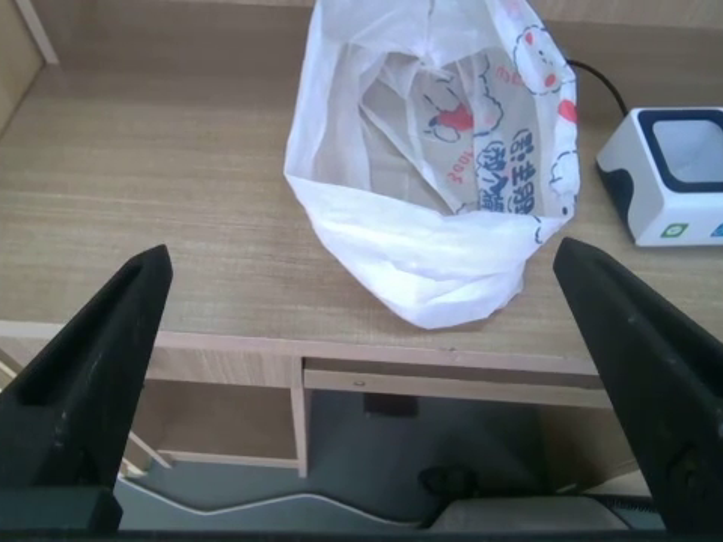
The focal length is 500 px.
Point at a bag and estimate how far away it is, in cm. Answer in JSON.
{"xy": [437, 179], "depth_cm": 45.6}
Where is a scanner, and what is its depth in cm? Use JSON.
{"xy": [680, 172], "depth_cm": 40.2}
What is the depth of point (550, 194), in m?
0.383
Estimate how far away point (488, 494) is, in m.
0.965
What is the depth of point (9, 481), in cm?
6.9
